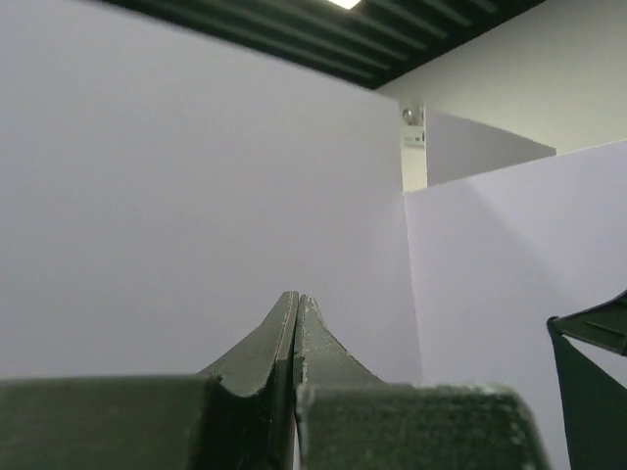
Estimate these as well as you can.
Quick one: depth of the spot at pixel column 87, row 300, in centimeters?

57.6 cm

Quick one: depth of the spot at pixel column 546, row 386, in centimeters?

82.1 cm

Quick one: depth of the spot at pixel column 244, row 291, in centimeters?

73.6 cm

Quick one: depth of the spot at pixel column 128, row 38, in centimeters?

63.9 cm

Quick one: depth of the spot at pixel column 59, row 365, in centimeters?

54.4 cm

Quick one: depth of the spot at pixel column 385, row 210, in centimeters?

99.3 cm

